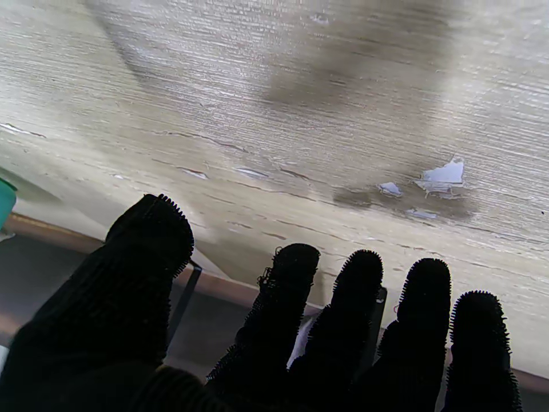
depth reading for the spot at (267, 83) (cm) = 10
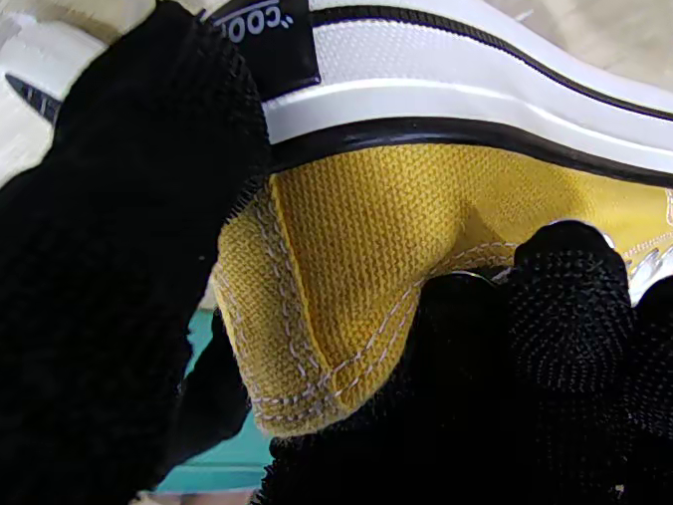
depth reading for the spot at (294, 236) (cm) = 10
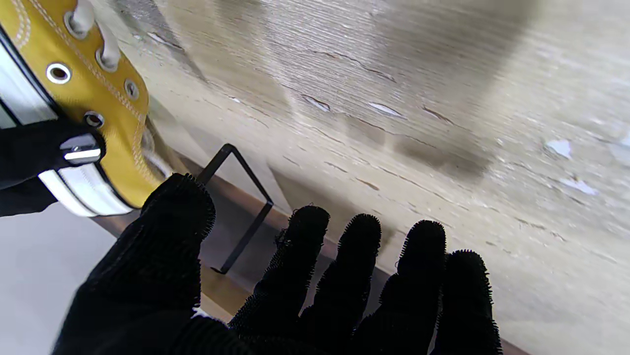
depth reading for the spot at (392, 241) (cm) = 30
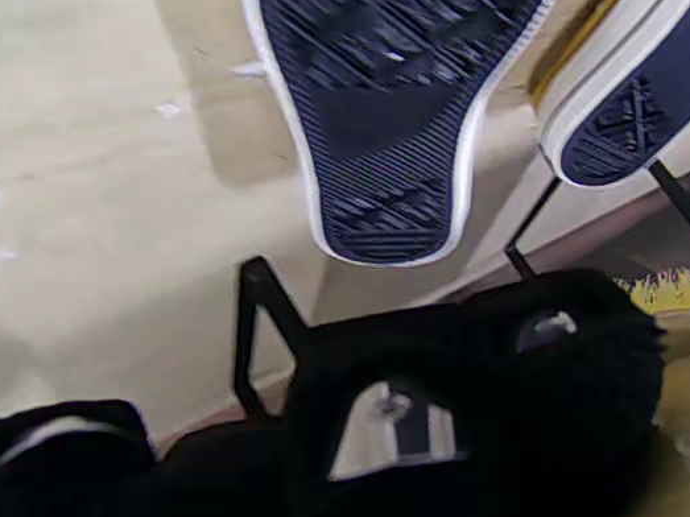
depth reading for the spot at (644, 489) (cm) = 8
